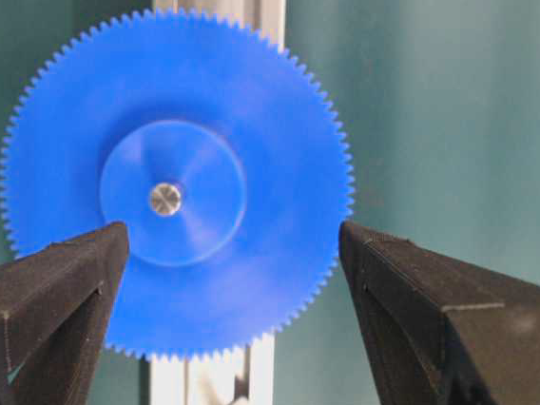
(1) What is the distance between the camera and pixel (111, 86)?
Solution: The depth is 24.9 cm.
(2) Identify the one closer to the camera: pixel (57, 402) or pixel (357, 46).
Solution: The closer one is pixel (57, 402).
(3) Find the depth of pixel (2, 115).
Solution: Somewhere near 30.1 cm.
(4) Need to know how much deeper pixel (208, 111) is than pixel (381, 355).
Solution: Close to 11.6 cm.
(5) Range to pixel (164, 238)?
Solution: It's about 24.7 cm away.
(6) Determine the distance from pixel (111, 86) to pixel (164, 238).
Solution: ~6.7 cm
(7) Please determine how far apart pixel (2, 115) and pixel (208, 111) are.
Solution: Just about 12.1 cm.
